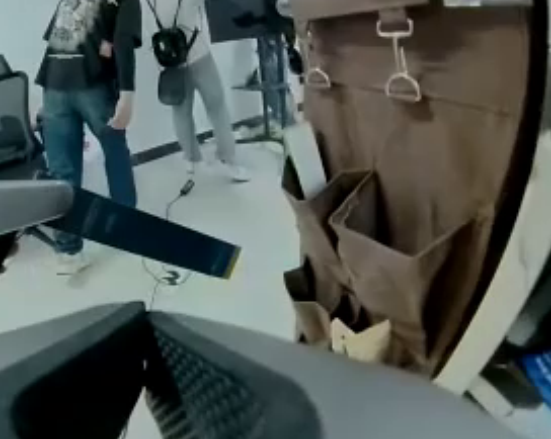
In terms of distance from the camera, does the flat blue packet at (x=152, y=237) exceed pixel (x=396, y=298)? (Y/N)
N
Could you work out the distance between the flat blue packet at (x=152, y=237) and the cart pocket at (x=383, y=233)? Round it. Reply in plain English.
Around 0.2 m, point to point.
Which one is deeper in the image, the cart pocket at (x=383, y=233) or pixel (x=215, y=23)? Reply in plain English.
Pixel (x=215, y=23) is the farther one.
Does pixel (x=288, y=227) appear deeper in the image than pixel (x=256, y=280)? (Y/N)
Y
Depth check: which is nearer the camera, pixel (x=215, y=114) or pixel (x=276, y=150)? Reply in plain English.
Pixel (x=215, y=114) is the nearer one.
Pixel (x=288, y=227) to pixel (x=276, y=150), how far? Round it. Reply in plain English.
Roughly 1.0 m.
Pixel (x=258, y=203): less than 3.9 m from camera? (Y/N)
Y
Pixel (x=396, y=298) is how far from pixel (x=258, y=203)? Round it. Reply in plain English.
Just about 1.7 m.
